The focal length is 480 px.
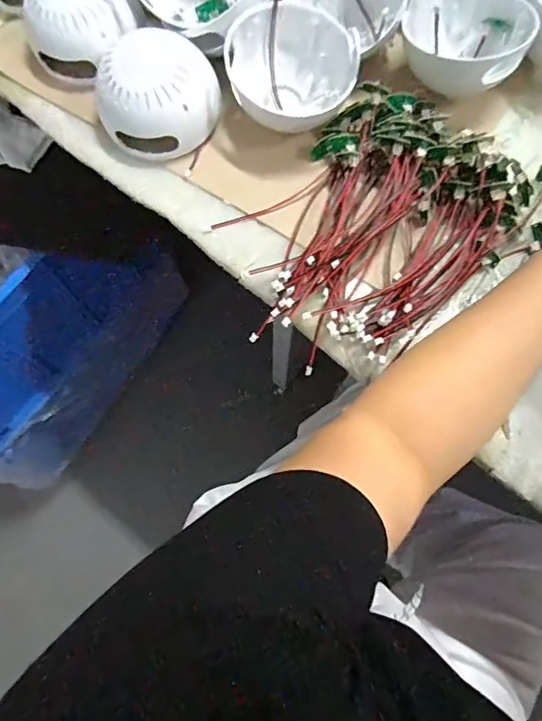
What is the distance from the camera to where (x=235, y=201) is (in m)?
0.444

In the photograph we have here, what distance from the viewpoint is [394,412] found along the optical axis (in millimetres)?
329

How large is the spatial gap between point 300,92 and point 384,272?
0.207 meters

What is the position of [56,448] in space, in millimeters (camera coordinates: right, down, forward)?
(-394, 161, 887)

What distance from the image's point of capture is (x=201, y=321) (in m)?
0.880

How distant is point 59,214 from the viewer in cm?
71.8

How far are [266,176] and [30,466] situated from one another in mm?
709

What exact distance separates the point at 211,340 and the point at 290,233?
19.14 inches

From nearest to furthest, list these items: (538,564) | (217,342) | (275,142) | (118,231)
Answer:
(275,142)
(538,564)
(118,231)
(217,342)

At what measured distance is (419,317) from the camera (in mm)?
399

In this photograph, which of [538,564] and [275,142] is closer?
[275,142]

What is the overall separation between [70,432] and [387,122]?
2.452 feet

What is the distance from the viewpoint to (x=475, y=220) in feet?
1.395

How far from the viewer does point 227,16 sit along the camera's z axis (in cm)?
43.2

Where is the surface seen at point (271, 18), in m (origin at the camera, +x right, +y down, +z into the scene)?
(0.001, -0.315, 0.436)

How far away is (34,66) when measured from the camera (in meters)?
0.475

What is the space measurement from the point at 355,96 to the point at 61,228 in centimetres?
49.7

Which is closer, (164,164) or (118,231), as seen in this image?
(164,164)

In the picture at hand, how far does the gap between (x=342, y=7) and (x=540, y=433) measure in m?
0.464

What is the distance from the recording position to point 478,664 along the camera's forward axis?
1.753 ft

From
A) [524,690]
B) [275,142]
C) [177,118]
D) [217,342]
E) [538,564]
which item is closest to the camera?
[177,118]

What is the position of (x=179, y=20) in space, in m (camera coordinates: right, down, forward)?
(-0.085, -0.315, 0.440)

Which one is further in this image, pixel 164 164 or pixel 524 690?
pixel 524 690
